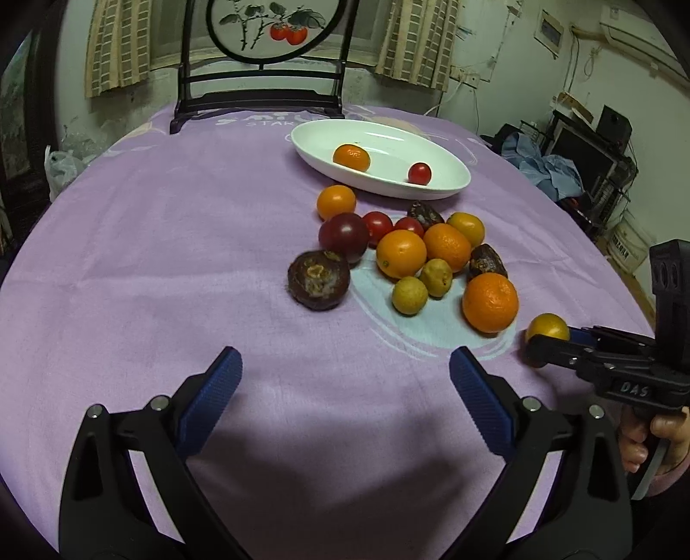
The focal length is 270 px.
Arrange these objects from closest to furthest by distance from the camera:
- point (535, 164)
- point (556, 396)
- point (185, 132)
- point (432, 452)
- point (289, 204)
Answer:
point (432, 452), point (556, 396), point (289, 204), point (185, 132), point (535, 164)

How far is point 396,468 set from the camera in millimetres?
108

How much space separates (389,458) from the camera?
0.112 metres

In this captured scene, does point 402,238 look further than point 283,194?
No

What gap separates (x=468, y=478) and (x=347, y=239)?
177mm

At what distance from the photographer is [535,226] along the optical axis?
32.5 centimetres

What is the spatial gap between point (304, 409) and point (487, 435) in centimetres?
9.2

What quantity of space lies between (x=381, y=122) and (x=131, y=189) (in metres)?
0.499

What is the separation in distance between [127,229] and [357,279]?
22.3 centimetres

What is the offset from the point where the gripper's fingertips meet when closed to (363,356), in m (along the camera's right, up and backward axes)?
(0.012, -0.015, -0.024)

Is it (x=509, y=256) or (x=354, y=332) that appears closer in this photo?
(x=354, y=332)

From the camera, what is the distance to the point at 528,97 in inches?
41.22

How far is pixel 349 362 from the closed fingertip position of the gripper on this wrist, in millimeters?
27

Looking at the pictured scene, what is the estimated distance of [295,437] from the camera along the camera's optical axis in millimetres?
114

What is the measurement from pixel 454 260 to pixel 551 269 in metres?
0.177

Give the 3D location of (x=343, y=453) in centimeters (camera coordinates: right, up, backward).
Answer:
(-0.1, -9.1, -11.1)

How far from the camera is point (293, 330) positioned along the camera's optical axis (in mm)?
159

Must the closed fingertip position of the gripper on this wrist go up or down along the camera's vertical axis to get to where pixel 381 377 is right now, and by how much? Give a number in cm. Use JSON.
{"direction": "down", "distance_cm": 2.6}

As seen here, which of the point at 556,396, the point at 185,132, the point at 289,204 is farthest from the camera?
the point at 185,132

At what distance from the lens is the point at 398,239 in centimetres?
19.2

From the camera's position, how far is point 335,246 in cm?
19.0

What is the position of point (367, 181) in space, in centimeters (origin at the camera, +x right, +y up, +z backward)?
(2.3, 9.2, -25.3)

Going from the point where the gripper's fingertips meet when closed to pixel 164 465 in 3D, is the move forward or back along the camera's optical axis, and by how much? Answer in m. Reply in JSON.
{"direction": "back", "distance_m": 0.091}

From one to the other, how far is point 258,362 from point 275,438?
0.148 feet

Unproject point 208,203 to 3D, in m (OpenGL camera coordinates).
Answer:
(-0.136, 0.070, -0.233)

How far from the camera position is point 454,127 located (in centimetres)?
64.5

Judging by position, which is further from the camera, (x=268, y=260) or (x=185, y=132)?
(x=185, y=132)
